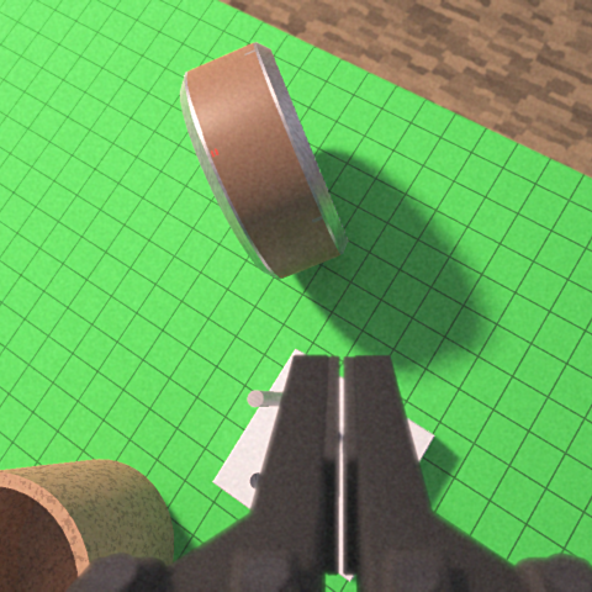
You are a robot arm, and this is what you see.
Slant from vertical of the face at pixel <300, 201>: 40 degrees
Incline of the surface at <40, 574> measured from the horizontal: 0 degrees
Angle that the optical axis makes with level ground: 73 degrees
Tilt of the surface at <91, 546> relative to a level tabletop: 89 degrees
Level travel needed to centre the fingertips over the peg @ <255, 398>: 33 millimeters
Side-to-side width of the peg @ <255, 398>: 5 millimeters
